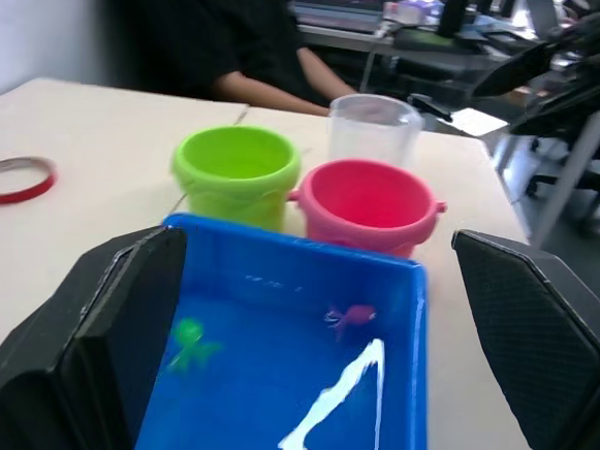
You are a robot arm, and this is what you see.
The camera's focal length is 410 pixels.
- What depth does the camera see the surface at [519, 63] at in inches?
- about 13.1 inches
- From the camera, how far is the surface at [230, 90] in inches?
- about 35.7 inches
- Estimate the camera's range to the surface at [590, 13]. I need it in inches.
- about 12.0 inches
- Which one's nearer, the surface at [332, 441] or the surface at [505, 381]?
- the surface at [505, 381]
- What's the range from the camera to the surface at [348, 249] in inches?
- about 12.3 inches
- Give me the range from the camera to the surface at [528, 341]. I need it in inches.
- about 2.7 inches
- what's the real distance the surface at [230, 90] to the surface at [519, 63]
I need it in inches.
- about 27.1 inches
